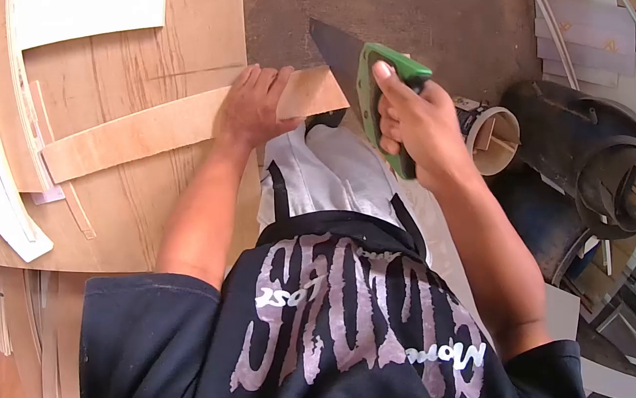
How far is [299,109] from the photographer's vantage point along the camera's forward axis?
50.9 cm

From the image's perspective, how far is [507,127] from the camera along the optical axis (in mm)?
1100

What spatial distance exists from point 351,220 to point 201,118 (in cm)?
30.6

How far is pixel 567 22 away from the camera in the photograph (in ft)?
3.421

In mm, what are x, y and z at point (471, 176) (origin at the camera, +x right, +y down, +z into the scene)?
(144, -17, 259)

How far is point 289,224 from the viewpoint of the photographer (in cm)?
48.0

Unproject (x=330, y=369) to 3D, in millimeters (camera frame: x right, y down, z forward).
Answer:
(10, 128, 202)

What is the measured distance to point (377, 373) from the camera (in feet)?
0.600

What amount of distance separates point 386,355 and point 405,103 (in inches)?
8.38

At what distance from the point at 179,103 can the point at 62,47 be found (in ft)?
0.926

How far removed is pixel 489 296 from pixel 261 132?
404 millimetres

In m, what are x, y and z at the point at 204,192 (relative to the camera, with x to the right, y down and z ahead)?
(-0.140, -0.006, 0.360)

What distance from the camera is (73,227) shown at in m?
0.535

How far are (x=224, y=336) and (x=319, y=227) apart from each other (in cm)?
26.2

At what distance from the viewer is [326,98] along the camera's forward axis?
530 millimetres

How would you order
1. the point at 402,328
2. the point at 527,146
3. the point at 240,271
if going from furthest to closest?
the point at 527,146
the point at 240,271
the point at 402,328

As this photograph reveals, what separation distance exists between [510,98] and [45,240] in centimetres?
211.8

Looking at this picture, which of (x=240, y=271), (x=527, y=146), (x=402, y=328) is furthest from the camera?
(x=527, y=146)

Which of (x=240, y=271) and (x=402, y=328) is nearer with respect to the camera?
(x=402, y=328)

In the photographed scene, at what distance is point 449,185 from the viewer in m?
0.261

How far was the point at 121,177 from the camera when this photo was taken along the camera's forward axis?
516 mm

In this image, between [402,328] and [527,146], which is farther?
[527,146]
